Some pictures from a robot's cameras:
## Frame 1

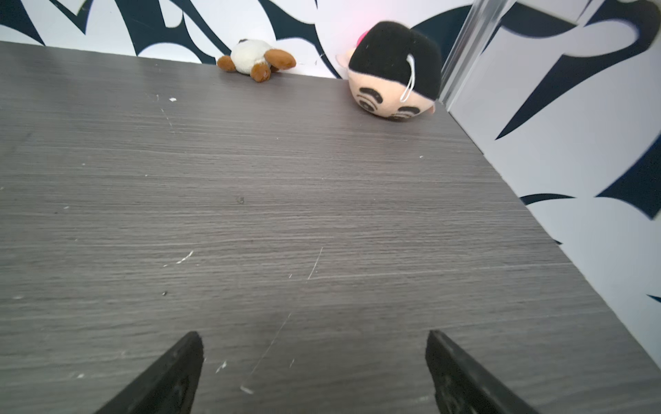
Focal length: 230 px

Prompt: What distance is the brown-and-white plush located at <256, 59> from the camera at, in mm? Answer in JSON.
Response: {"answer_mm": 327}

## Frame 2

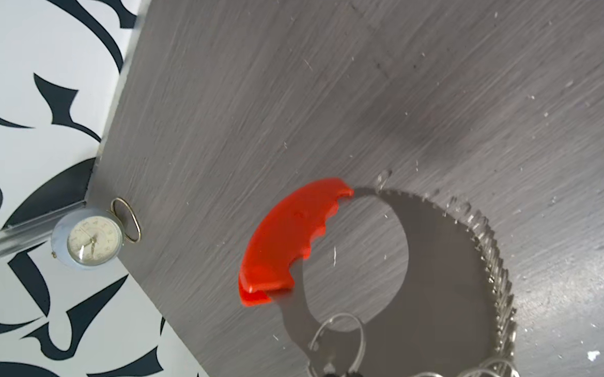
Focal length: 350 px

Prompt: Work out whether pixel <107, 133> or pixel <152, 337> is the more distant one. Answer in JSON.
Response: {"answer": "pixel <152, 337>"}

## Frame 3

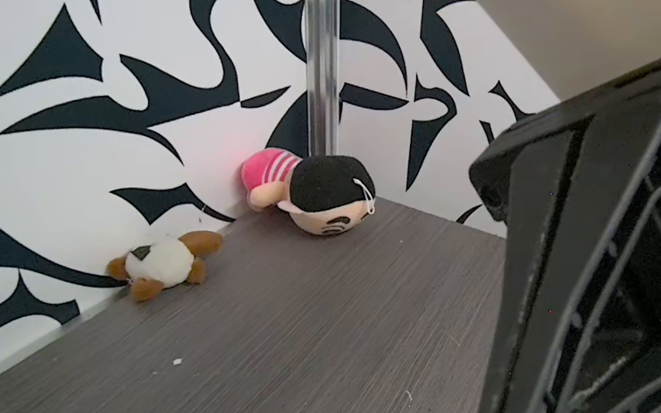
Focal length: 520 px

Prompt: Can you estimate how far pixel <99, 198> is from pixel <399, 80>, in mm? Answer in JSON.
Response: {"answer_mm": 420}

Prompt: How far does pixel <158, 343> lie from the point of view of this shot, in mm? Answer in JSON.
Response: {"answer_mm": 543}

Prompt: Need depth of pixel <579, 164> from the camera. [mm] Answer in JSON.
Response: {"answer_mm": 107}

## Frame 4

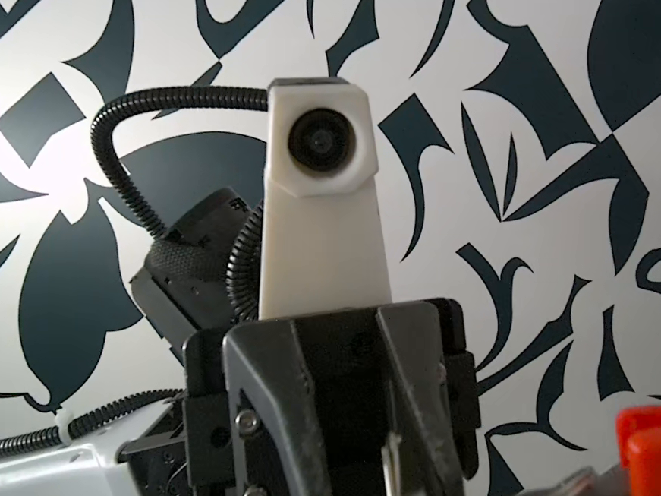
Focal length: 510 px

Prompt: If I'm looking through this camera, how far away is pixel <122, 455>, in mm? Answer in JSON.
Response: {"answer_mm": 290}

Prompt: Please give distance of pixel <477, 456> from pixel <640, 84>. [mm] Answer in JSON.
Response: {"answer_mm": 531}

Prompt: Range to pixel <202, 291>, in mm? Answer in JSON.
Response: {"answer_mm": 249}

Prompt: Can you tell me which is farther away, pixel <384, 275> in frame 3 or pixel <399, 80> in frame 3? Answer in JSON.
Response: {"answer": "pixel <399, 80> in frame 3"}

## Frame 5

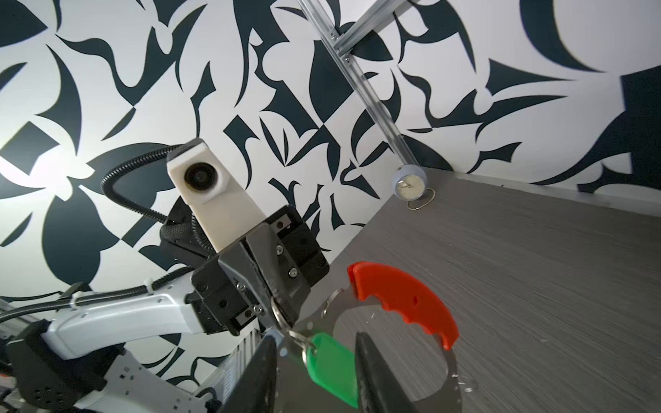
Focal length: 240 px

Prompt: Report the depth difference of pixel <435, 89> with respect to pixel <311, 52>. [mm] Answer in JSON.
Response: {"answer_mm": -119}

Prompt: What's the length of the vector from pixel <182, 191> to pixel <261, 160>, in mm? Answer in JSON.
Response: {"answer_mm": 525}

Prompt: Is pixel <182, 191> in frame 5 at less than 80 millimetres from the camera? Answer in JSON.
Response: {"answer": false}

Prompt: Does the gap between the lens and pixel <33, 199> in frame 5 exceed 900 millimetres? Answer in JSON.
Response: {"answer": false}

